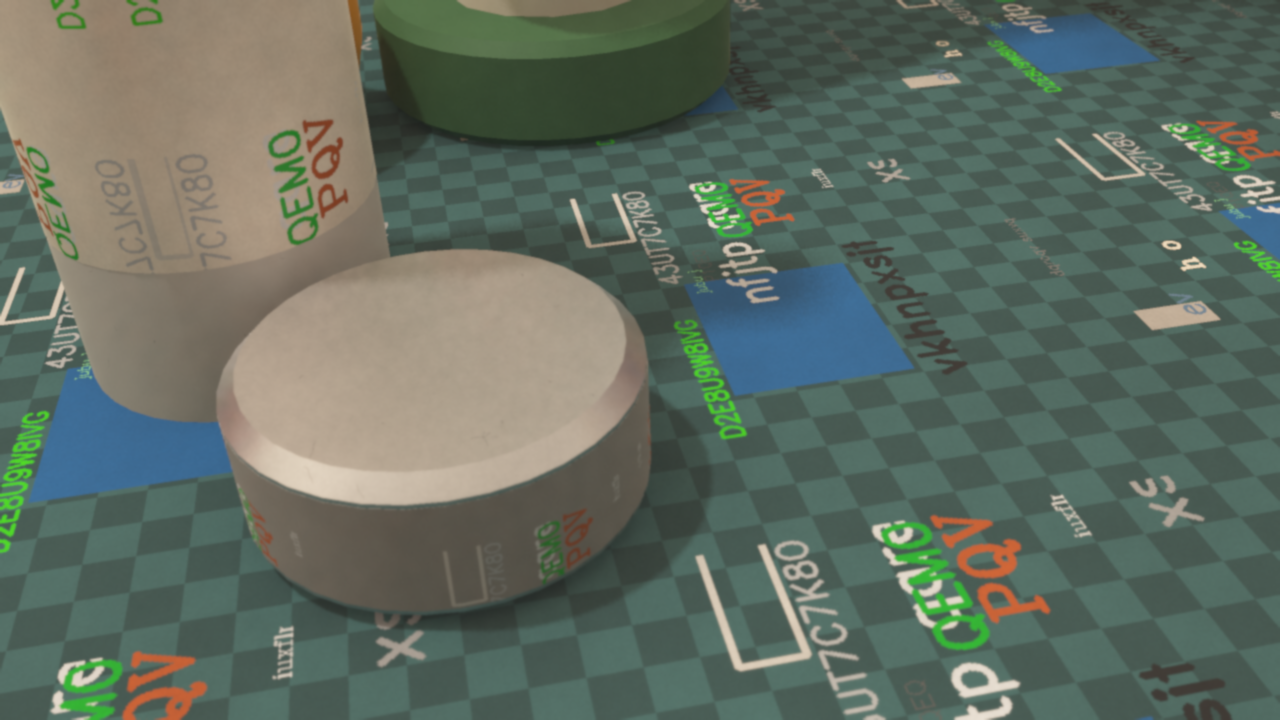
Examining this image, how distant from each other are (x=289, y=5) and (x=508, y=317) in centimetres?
7.6

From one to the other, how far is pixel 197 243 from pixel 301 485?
71mm

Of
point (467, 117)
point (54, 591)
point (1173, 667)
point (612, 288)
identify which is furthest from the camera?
point (467, 117)

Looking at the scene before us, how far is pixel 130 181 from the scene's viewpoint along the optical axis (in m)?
0.252

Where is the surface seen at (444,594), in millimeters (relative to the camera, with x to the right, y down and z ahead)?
(-36, 43, 227)

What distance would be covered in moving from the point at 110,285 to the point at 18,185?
0.152m

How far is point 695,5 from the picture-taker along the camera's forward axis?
405 millimetres

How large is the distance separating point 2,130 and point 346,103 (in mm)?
217

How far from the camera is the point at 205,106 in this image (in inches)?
9.70

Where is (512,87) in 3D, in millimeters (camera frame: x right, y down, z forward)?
(-40, -85, 388)

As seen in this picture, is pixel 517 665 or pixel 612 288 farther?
pixel 612 288

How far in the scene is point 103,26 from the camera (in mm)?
233

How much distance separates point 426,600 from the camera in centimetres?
22.8

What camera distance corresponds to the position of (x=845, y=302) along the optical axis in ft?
1.051

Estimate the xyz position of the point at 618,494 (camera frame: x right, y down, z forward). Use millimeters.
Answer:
(-4, 26, 240)

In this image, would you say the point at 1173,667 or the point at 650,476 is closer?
the point at 1173,667

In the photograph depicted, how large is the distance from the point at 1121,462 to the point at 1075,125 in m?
0.173

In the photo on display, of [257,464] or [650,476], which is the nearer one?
[257,464]

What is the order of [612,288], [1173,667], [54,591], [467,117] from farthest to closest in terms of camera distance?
[467,117]
[612,288]
[54,591]
[1173,667]

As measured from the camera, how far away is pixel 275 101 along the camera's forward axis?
0.254 meters

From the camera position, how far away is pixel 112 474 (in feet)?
0.895

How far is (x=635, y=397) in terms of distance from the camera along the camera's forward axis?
23.8cm

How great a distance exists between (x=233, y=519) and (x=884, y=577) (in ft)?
0.438
